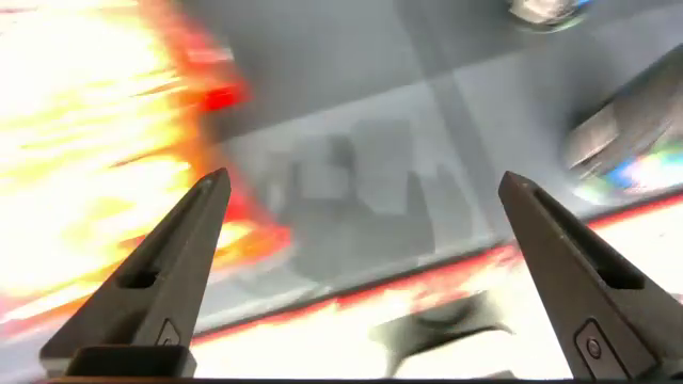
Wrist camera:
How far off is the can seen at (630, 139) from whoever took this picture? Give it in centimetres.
21.0 centimeters
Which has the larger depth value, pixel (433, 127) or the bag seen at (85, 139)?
pixel (433, 127)
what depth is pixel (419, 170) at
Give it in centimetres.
27.4 centimeters
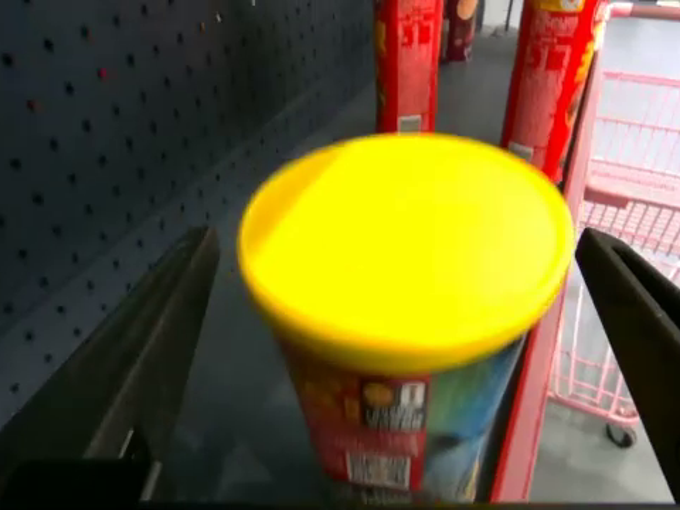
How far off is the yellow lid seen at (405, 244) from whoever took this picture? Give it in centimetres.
10.1 centimeters
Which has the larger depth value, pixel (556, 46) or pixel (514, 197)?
pixel (556, 46)
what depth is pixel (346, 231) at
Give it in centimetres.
10.6 centimeters
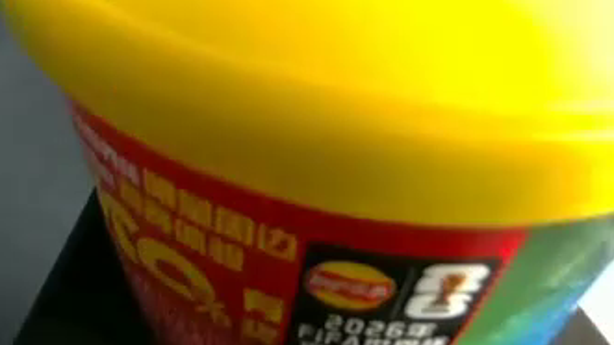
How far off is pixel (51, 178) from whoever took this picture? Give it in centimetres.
31.6 centimeters
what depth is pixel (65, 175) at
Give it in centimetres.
31.8 centimeters
